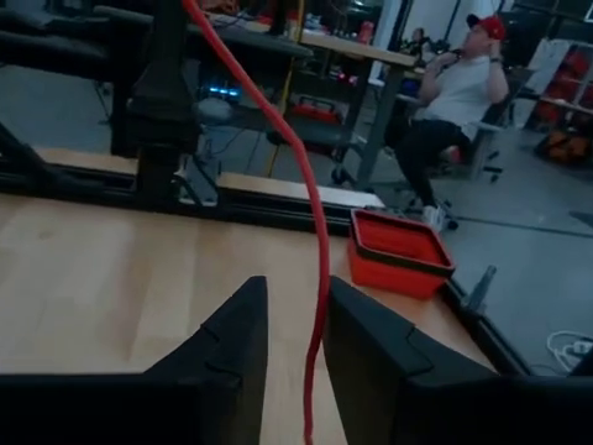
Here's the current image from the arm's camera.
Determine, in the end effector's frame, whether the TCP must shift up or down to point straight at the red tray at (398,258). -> It's down.
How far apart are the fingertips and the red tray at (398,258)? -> That's about 0.364 m.
